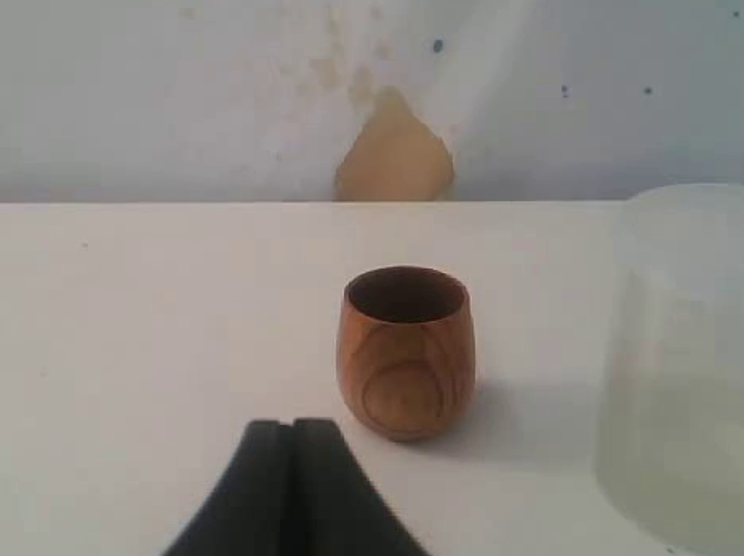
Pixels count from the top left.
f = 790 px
If you scatter-plot the objects' pixel coordinates on matplotlib's default y-up axes without inverting them, which of the small brown wooden cup at <405, 337> or the frosted plastic cup at <693, 436> is plotted higher?

the frosted plastic cup

Would nudging the frosted plastic cup at <693, 436> leftward in the camera's view give it more room from the small brown wooden cup at <405, 337>?

no

Suppose the image is rotated so its left edge becomes the top edge. Would the small brown wooden cup at <405, 337> be below or above the frosted plastic cup at <693, 436>?

above

